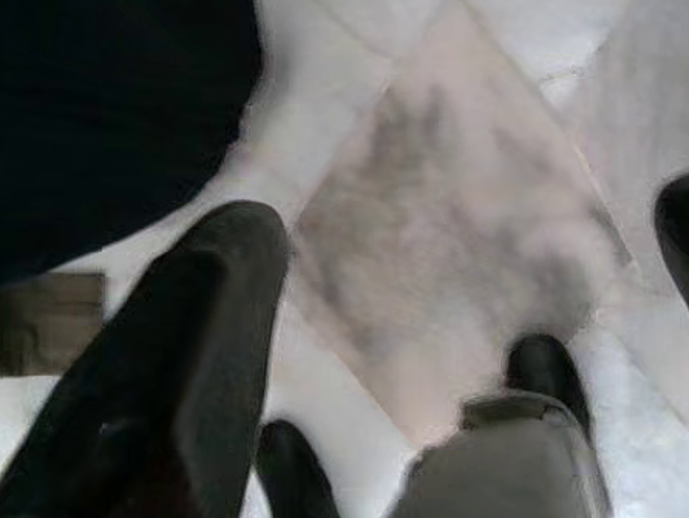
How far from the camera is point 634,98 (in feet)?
1.79

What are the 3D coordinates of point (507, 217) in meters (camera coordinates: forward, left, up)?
(0.582, -0.154, 0.039)

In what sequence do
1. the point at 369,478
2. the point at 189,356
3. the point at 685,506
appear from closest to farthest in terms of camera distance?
the point at 189,356 → the point at 685,506 → the point at 369,478

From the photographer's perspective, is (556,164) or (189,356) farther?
(556,164)

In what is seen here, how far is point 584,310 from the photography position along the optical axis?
559 mm

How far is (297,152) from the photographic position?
652 millimetres

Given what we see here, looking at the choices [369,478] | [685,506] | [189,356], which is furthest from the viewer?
[369,478]

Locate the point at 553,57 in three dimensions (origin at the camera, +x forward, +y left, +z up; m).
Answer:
(0.568, -0.197, 0.189)

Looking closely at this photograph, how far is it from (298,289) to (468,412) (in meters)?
0.34

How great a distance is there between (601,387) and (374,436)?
0.22 metres

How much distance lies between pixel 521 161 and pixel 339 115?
0.623 ft

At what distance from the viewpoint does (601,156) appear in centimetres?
55.4

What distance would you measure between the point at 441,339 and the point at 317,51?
318mm

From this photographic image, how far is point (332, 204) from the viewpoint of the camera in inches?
25.17

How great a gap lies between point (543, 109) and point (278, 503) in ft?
1.51

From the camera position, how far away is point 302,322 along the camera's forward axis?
65.0 cm

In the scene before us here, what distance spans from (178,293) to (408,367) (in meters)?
0.56

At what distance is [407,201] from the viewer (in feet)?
2.02

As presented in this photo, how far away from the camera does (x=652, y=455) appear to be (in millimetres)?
541

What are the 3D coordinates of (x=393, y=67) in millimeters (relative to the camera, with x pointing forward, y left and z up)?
(618, -49, 191)

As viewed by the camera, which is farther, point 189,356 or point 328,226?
point 328,226

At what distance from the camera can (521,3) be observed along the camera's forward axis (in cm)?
57.7
